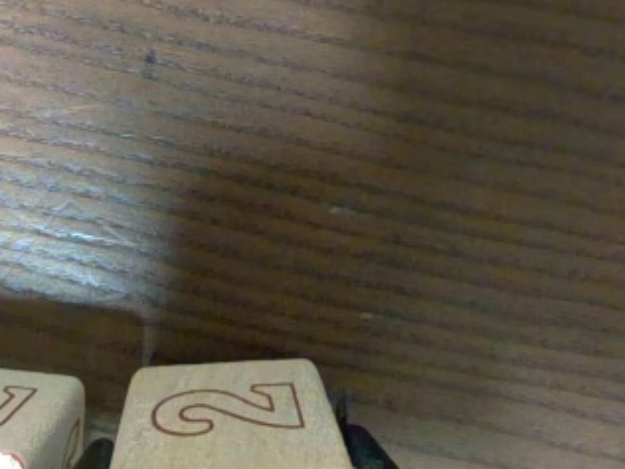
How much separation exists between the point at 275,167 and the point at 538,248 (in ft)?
0.144

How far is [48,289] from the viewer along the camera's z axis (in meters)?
0.101

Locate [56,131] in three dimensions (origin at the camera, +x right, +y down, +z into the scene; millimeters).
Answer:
(-41, -17, 99)

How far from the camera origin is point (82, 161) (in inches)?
3.94

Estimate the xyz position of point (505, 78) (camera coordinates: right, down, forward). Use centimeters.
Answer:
(2.9, -2.4, 10.6)

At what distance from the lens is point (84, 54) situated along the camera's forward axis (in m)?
0.099

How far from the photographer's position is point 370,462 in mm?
82

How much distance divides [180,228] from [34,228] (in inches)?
0.95

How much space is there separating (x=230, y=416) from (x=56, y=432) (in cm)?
2.5

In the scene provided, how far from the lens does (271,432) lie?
0.269 ft

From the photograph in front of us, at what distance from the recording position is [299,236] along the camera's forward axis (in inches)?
4.13

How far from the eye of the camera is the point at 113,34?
0.325 feet

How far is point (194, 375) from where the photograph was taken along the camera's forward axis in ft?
0.318

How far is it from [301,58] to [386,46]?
1.3cm

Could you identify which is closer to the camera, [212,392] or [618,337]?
[212,392]

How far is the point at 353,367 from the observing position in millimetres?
108

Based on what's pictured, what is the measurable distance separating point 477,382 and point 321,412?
3.4 cm

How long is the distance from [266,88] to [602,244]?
0.194 ft

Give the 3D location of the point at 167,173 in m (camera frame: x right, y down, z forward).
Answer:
(-0.024, -0.010, 0.102)
